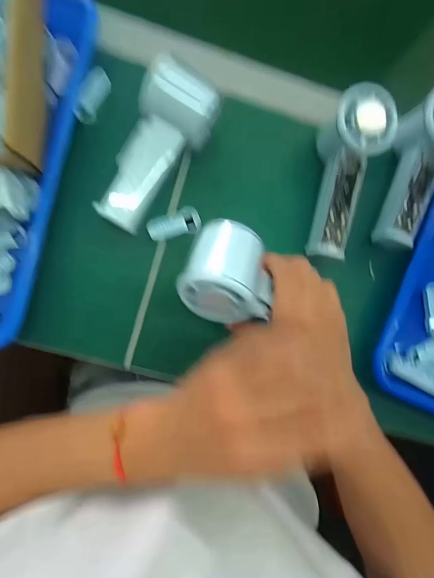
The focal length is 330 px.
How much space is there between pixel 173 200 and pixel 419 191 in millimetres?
242

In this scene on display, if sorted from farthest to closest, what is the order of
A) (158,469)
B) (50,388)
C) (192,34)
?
(192,34)
(50,388)
(158,469)

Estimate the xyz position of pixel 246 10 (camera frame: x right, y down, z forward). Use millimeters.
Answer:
(48, -462, 542)

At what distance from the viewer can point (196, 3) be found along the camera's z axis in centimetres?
53.0

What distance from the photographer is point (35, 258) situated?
283mm

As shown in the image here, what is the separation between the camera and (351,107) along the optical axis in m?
0.292

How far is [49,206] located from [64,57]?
147mm

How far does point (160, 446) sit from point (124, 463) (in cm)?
2.5

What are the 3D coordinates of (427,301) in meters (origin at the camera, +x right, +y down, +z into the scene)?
(0.226, 0.014, 0.350)

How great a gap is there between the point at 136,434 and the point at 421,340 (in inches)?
12.02

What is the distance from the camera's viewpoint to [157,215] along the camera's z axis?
32.2 centimetres

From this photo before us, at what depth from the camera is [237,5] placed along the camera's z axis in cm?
53.6

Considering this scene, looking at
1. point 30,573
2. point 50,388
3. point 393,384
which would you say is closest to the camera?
point 30,573

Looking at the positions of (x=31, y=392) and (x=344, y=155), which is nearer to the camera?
(x=344, y=155)

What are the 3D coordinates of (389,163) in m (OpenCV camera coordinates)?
(0.186, -0.136, 0.354)

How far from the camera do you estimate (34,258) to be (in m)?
0.283

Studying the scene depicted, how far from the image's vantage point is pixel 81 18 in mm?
296

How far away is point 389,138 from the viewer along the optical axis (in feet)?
0.986

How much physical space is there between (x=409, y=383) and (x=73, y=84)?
43.7 centimetres

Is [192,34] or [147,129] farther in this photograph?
[192,34]

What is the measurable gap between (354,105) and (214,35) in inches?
16.07

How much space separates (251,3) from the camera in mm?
535

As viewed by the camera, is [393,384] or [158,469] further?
[393,384]
